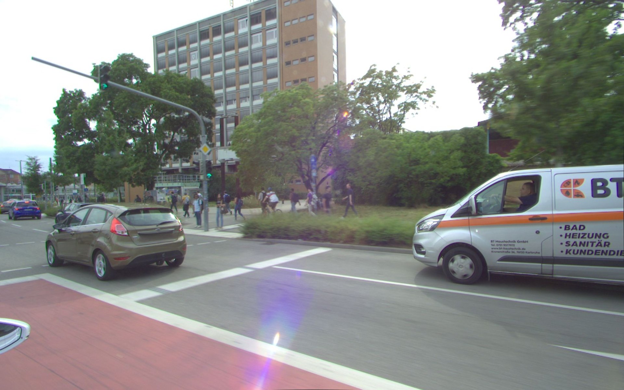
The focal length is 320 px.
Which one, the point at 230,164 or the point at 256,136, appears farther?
the point at 230,164

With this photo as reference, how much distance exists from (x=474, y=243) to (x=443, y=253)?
1.80ft

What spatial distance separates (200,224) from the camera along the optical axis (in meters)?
16.3

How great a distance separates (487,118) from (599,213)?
11.5 ft

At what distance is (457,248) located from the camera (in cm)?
564

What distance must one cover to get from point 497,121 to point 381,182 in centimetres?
1828

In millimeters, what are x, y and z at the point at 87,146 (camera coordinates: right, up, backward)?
(-28871, 6725, -40920)

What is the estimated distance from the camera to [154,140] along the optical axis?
41.1 metres

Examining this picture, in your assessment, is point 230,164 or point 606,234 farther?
point 230,164

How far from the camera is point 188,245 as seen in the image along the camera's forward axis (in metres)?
6.61

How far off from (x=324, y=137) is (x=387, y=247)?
1263cm

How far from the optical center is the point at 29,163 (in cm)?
4082

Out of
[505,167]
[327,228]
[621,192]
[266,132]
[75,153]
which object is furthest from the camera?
[75,153]

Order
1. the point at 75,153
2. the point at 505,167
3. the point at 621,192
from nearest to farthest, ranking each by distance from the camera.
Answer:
the point at 621,192 → the point at 505,167 → the point at 75,153

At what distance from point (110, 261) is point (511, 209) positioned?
7099mm

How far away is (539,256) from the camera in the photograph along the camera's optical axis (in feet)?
16.3

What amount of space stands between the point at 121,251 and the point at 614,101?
419 inches

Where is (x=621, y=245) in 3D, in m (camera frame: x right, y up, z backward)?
(4.28, -0.60, -4.42)

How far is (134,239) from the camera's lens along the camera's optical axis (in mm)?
5852

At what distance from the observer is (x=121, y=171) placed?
63.8ft

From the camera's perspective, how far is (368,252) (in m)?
8.89

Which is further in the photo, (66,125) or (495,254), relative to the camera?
(66,125)

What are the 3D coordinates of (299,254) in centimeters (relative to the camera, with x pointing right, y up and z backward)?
(-36, -140, -872)
